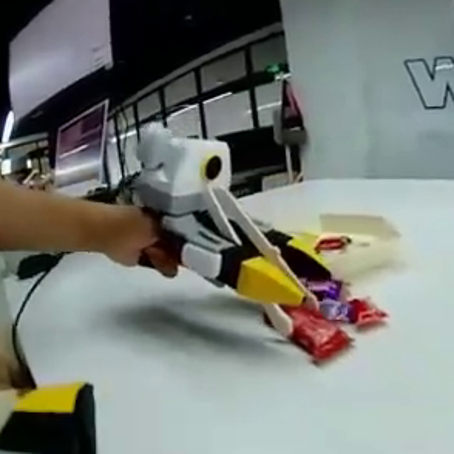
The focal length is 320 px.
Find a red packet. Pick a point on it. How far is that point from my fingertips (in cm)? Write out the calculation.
Where the fingertips would meet: at (302, 376), depth ≈ 12.8 cm
Red packet: at (317, 335), depth ≈ 23.3 cm
Forward = object depth − fingertip depth = 23.3 − 12.8 = 10.5 cm
Right of the fingertips ≈ 1.9 cm
Down from the fingertips ≈ 1.2 cm
Total distance = √(forward² + right² + down²) = √(10.5² + 1.9² + 1.2²) = 10.7 cm
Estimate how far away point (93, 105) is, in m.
0.790
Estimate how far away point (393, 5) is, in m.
2.058
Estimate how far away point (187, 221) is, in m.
0.265
